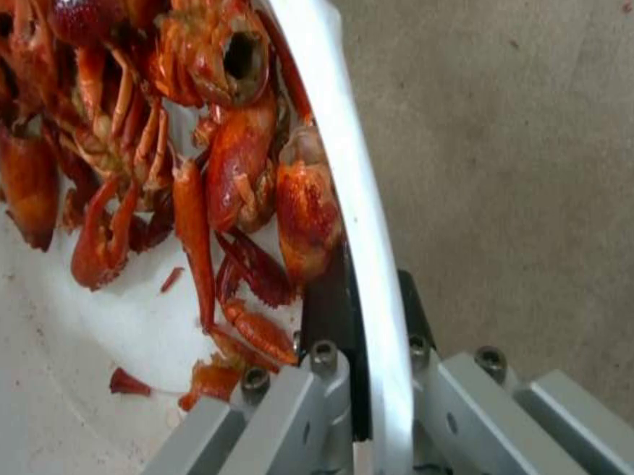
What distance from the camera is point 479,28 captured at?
0.637m

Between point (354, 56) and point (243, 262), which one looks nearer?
point (243, 262)

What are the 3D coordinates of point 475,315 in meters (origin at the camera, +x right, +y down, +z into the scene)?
(0.343, 0.127, 0.764)

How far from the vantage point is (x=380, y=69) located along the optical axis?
0.724 metres

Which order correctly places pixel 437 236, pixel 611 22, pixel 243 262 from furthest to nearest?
pixel 437 236 → pixel 611 22 → pixel 243 262

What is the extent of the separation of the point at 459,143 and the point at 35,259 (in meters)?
0.682

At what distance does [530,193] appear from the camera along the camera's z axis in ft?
2.159

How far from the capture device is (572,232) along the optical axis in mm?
646

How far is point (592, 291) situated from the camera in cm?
66.5

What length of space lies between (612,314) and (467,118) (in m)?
0.390

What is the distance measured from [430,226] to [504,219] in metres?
0.143

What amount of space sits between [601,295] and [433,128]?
0.395 meters

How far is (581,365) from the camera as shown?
0.699m

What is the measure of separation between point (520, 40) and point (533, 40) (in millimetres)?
20

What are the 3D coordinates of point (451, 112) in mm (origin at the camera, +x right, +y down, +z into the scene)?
(264, -183, 693)

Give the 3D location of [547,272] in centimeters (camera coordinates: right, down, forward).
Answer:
(44.6, 5.1, 67.9)

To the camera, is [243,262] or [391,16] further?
[391,16]

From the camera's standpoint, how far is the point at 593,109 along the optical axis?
58.9 cm

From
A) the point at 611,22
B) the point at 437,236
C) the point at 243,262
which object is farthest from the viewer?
the point at 437,236

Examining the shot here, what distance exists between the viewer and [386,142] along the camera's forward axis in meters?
0.762

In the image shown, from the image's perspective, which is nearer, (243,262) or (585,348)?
(243,262)

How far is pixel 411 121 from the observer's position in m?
0.730

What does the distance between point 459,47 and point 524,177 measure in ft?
0.718
